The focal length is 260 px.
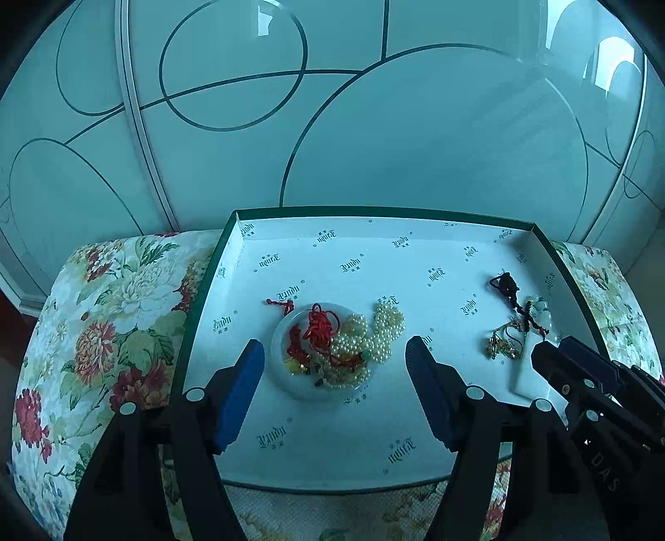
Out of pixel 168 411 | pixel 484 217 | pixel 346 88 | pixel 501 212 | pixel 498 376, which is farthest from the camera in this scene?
pixel 501 212

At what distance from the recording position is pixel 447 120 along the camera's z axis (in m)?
0.206

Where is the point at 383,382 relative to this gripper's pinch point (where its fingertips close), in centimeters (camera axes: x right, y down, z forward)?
(3.2, 3.3, 2.5)

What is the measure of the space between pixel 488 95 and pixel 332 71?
0.527 ft

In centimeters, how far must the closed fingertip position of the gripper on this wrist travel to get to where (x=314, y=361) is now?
2.8

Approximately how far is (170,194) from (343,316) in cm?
26.5

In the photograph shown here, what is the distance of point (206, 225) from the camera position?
298 millimetres

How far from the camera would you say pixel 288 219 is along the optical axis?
8.92 inches

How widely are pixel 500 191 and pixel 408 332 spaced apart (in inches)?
9.28

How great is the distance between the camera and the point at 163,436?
0.191 feet

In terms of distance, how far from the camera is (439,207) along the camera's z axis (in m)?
0.287

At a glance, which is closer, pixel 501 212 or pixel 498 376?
pixel 498 376

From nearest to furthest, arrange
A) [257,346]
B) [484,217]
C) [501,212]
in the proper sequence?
[257,346]
[484,217]
[501,212]

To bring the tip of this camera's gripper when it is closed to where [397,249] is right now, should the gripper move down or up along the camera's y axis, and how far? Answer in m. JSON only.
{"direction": "up", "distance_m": 0.062}

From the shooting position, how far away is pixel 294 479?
0.368 feet

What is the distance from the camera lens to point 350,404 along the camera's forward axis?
0.146 metres

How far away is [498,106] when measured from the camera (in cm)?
18.5

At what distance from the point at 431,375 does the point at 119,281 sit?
298 mm

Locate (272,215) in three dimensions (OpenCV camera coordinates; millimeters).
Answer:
(-57, -57, 222)

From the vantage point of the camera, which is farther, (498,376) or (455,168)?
(455,168)

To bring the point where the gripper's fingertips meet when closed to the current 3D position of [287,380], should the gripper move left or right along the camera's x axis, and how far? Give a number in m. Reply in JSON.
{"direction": "left", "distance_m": 0.030}

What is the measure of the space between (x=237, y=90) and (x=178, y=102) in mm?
67

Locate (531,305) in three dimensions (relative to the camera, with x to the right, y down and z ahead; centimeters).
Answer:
(18.7, 2.6, 19.1)

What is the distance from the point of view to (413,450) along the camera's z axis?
0.124 m

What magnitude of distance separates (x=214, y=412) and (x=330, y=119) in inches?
9.67

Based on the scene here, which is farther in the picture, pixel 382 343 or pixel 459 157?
pixel 459 157

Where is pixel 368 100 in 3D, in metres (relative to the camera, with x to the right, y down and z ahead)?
(0.031, -0.168, 0.197)
